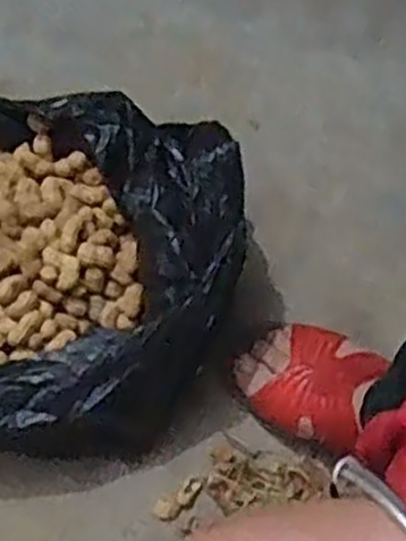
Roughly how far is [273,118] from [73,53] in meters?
0.193

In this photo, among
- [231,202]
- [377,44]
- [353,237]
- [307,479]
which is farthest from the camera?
[377,44]

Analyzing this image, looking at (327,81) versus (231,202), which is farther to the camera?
(327,81)

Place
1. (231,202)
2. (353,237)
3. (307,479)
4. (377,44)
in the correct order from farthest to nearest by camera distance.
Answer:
(377,44) → (353,237) → (307,479) → (231,202)

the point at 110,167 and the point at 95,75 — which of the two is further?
the point at 95,75

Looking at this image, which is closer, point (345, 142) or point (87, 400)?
point (87, 400)

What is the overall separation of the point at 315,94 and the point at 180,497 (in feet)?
1.215

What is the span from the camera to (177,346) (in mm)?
571

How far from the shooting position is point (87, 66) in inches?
29.01

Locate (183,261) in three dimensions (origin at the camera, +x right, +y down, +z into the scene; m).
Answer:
(-0.013, -0.007, 0.563)

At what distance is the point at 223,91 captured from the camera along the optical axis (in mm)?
731

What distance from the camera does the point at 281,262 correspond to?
0.681m

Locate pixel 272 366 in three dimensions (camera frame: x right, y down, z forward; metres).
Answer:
(0.053, 0.072, 0.629)

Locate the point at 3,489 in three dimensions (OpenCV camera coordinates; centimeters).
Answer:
(-14.5, 15.9, 61.7)

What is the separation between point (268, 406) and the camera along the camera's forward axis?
0.622 metres

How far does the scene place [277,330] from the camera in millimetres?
641

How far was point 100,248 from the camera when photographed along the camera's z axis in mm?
611

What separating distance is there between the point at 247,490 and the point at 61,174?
0.275 m

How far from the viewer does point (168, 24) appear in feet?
2.482

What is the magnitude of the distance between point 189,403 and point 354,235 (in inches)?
7.93

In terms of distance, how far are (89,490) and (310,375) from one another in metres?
0.181

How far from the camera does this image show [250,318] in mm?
659

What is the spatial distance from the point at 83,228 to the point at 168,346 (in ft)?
0.379
